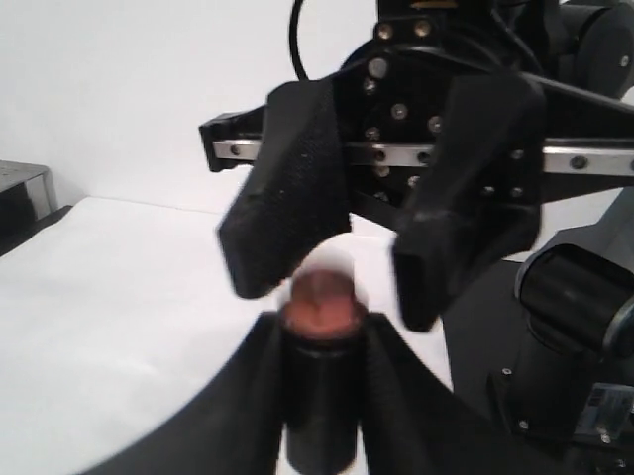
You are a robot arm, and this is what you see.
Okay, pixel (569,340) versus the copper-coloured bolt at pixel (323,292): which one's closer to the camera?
the copper-coloured bolt at pixel (323,292)

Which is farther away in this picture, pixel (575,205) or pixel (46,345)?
pixel (575,205)

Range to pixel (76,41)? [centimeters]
65.5 centimeters

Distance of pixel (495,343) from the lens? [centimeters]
54.5 centimeters

